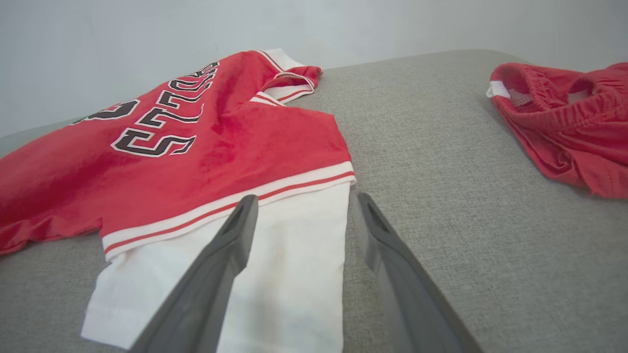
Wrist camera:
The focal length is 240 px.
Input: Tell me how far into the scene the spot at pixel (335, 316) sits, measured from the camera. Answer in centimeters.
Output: ~11.6 cm
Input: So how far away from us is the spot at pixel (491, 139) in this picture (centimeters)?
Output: ~18.9 cm
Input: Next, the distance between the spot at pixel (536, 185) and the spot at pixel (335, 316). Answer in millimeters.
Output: ~156 mm
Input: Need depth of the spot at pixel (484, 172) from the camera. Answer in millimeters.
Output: ~166 mm
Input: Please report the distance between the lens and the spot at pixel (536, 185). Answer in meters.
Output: ~0.155 m
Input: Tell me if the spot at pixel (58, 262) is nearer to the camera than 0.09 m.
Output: No
